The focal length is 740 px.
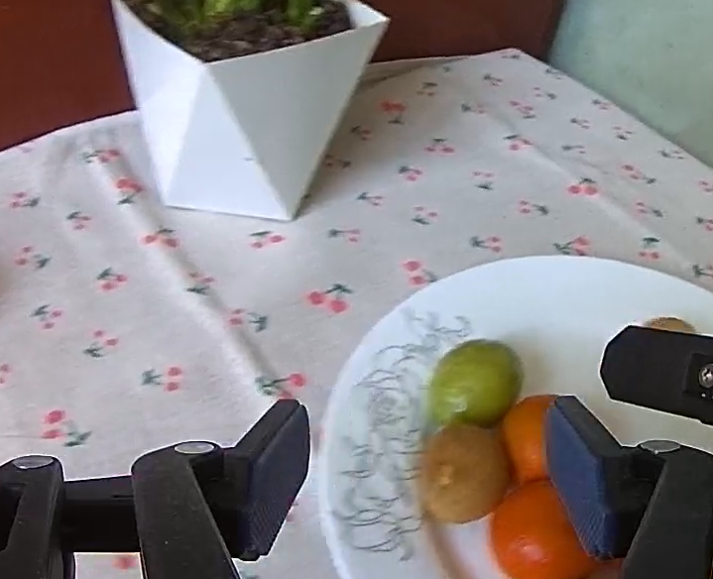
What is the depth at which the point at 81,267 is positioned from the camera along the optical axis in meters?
0.28

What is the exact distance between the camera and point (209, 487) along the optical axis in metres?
0.10

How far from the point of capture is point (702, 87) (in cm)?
42.3

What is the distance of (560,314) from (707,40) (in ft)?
0.82

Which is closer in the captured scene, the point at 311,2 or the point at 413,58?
the point at 311,2

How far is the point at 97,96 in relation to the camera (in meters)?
0.33

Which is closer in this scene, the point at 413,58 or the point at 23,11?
the point at 23,11

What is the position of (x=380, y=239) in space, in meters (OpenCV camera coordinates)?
(0.010, -0.021, 0.317)

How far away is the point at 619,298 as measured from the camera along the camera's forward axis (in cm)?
28.6

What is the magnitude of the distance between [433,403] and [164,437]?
87 millimetres

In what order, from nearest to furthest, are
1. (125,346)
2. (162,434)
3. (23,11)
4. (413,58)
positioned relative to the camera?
(162,434)
(125,346)
(23,11)
(413,58)

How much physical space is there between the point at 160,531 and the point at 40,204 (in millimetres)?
261

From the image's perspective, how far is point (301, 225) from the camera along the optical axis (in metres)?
0.32

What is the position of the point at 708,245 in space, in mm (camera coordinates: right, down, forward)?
(174, -20, 338)

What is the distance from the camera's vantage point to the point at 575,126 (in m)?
0.41

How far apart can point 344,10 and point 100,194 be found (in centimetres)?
13.4

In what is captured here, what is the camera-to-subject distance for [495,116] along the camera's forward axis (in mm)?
399

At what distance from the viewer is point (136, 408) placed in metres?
0.24

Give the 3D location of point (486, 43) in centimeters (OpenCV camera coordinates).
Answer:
(8.4, -16.1, 46.2)

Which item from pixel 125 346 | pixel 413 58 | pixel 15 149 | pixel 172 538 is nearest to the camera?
pixel 172 538

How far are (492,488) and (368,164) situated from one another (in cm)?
19.9

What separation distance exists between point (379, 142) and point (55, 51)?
0.554 ft
